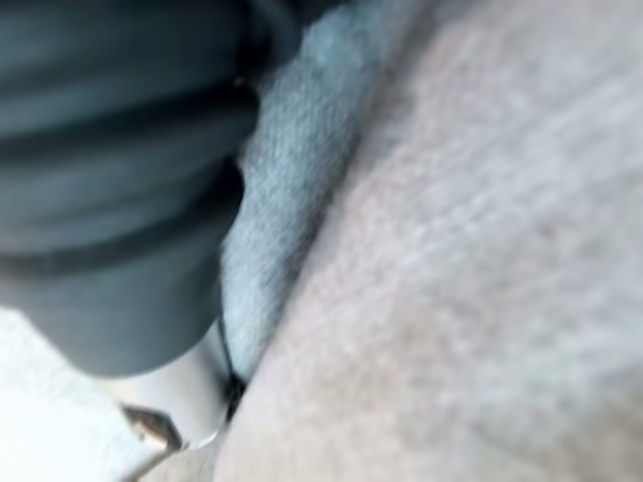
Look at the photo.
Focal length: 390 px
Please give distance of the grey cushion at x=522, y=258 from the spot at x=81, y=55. roughly 0.046 meters
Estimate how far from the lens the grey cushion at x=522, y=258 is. roughly 0.044 meters
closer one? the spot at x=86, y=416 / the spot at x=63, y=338 the spot at x=63, y=338
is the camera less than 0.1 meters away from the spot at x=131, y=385 yes
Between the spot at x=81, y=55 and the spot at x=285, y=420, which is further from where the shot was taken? the spot at x=285, y=420
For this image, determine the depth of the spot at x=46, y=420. roughly 0.089 meters
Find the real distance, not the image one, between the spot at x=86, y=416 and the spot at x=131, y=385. roughly 0.035 meters
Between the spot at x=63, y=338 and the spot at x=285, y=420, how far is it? roughly 0.035 meters
